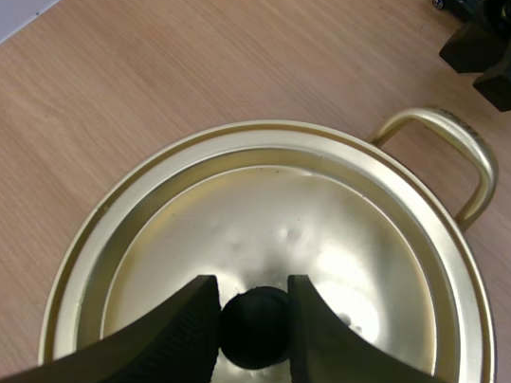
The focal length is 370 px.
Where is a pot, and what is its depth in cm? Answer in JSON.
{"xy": [253, 203], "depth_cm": 16.3}
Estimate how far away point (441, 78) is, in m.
0.247
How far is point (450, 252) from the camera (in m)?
0.143
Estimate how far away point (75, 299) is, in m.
0.143
